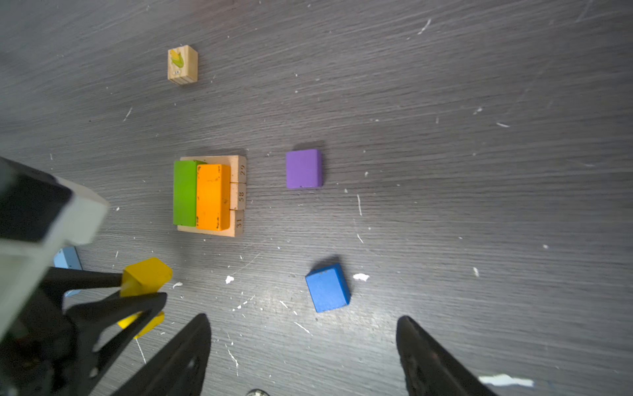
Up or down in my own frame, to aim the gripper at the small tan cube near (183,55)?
up
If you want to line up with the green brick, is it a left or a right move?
left
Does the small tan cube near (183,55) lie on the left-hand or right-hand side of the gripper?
left
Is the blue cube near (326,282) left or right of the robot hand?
right
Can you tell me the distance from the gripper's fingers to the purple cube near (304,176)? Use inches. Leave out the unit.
4.6
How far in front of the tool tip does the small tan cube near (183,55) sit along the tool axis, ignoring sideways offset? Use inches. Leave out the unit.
8.5
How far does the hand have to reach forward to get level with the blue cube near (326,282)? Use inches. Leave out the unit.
2.9
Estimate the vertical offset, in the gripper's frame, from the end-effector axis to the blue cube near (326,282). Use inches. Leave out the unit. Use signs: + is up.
-2.1
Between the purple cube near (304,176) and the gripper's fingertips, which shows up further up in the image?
the purple cube near (304,176)
